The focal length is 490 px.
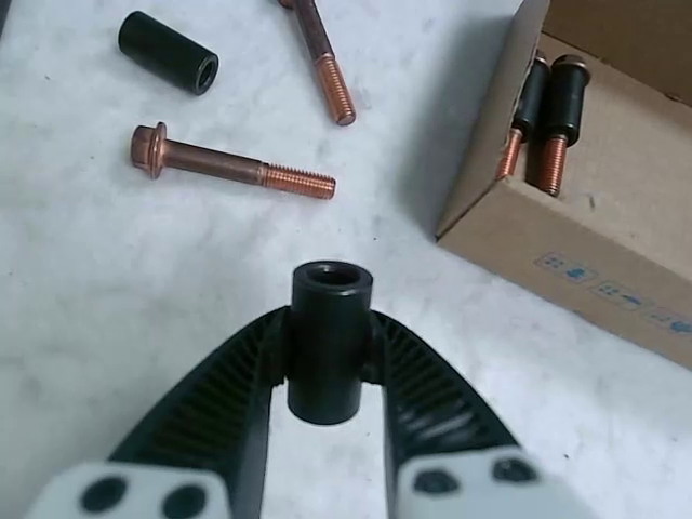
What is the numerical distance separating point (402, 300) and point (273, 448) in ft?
0.220

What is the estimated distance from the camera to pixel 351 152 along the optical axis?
0.652ft

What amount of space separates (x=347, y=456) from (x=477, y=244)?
3.39 inches

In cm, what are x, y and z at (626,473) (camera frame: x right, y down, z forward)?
(9.5, 7.5, 17.2)

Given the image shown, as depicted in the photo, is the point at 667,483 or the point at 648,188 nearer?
the point at 667,483

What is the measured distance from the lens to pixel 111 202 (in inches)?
6.69

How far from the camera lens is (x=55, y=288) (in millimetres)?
156

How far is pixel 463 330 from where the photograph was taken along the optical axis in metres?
0.180

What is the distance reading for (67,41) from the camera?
192mm

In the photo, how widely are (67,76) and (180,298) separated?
100mm

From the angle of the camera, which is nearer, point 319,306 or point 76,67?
point 319,306

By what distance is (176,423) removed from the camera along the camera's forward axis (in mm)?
89

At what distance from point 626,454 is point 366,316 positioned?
122mm

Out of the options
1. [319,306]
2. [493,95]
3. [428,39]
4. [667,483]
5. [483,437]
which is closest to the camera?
[483,437]

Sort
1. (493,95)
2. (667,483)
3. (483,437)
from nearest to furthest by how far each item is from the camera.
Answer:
(483,437)
(667,483)
(493,95)

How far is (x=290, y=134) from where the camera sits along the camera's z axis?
0.643ft

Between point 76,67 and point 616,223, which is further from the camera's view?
point 616,223

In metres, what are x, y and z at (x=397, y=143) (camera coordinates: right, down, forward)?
(0.017, -0.049, 0.205)

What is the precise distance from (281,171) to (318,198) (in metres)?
0.018

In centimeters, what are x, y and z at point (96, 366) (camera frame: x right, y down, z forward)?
(-7.9, 3.2, 14.9)

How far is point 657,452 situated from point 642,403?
1.7cm

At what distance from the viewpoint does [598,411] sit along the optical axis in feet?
0.587

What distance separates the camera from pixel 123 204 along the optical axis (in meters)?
0.171
